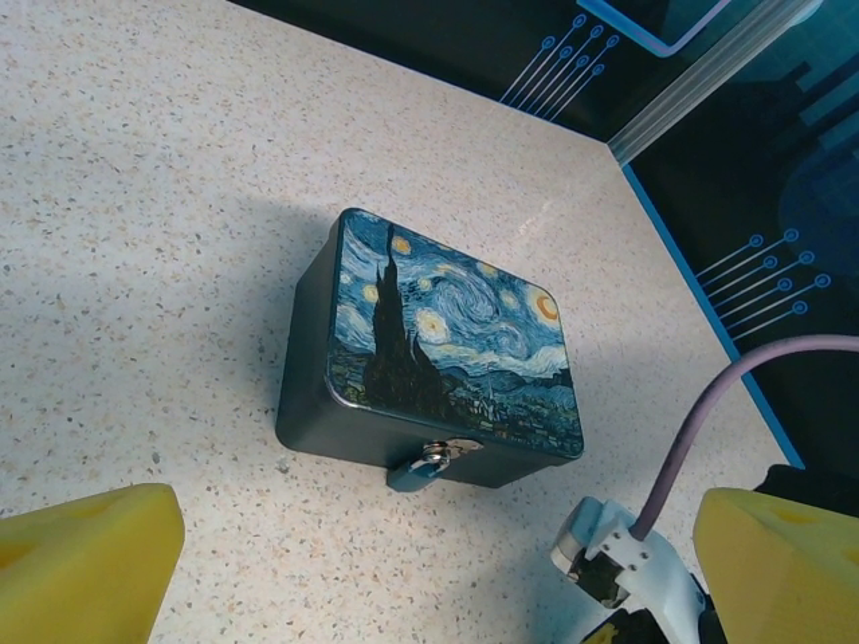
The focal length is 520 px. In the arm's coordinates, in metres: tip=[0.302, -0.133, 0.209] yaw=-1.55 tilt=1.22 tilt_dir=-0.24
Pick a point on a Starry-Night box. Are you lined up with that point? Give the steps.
Starry-Night box: at (422, 345)
Going straight down, the gripper lands at: (176, 632)
Error right in the image ≈ 0.072 m
Error up in the image ≈ 0.137 m
Image right, in the arm's axes = (cos(yaw), sin(yaw)) = (cos(-1.55), sin(-1.55)) = (0.021, -1.000)
Image up, in the arm's axes = (-sin(yaw), cos(yaw)) = (1.000, 0.021)
Move = error right × image right + error up × image up = 0.072 × (0.021, -1.000) + 0.137 × (1.000, 0.021) = (0.139, -0.069) m
New position = tip + move = (0.302, -0.133) + (0.139, -0.069) = (0.441, -0.202) m
Distance to move = √(0.139² + (-0.069)²) = 0.155 m
Lined up (within 0.02 m)? 0.155 ≥ 0.02, so no
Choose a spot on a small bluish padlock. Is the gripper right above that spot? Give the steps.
Small bluish padlock: at (412, 475)
Going straight down, the gripper lands at: (176, 632)
Error right in the image ≈ 0.102 m
Error up in the image ≈ 0.087 m
Image right, in the arm's axes = (cos(yaw), sin(yaw)) = (cos(-1.55), sin(-1.55)) = (0.021, -1.000)
Image up, in the arm's axes = (-sin(yaw), cos(yaw)) = (1.000, 0.021)
Move = error right × image right + error up × image up = 0.102 × (0.021, -1.000) + 0.087 × (1.000, 0.021) = (0.089, -0.100) m
New position = tip + move = (0.302, -0.133) + (0.089, -0.100) = (0.391, -0.233) m
Distance to move = √(0.089² + (-0.100)²) = 0.134 m
Lined up (within 0.02 m)? 0.134 ≥ 0.02, so no
